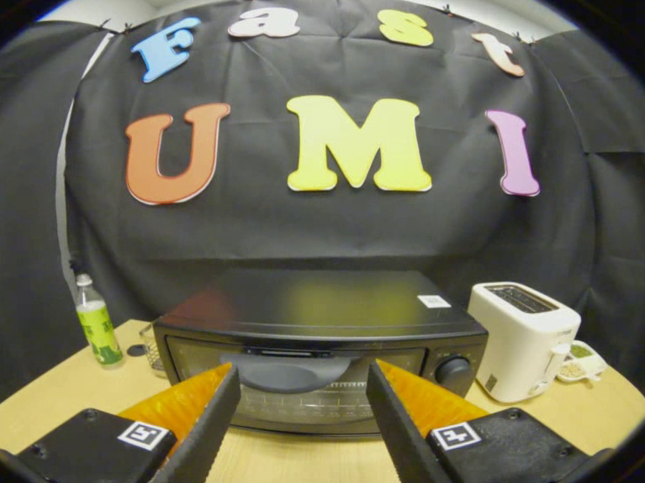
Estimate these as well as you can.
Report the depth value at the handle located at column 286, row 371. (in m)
0.198 m.
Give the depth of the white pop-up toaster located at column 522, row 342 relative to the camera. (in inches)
10.4 in.
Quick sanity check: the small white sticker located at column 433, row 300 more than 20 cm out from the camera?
Yep.
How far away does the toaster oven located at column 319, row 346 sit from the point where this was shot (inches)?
8.2 in.
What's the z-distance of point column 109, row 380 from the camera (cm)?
30.6 cm.
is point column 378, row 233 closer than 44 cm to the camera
Nope.
